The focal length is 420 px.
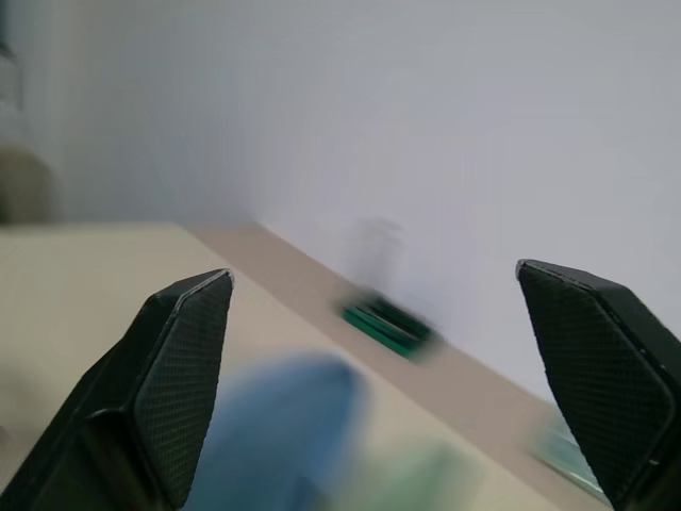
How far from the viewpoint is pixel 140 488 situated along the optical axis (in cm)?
6.3

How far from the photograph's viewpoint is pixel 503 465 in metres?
0.470

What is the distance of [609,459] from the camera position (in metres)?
0.069

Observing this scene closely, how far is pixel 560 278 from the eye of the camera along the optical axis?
0.082 m

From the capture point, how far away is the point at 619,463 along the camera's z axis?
6.6 cm

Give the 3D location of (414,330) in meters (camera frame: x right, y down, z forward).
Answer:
(0.132, 0.126, 0.704)

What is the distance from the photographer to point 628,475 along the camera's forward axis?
64mm

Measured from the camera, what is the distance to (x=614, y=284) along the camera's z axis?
7.5 centimetres

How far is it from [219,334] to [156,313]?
24 millimetres

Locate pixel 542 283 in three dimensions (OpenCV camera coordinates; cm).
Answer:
(4.4, 0.6, 9.0)

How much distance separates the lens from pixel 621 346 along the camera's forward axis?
0.214 feet

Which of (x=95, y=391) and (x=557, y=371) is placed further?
(x=557, y=371)

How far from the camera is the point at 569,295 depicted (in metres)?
0.079

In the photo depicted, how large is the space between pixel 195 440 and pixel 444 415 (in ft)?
1.658

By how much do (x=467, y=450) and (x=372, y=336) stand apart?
238mm

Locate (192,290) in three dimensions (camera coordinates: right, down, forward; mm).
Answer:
(-27, 7, 79)

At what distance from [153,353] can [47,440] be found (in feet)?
0.054

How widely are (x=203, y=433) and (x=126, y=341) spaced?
2.7cm
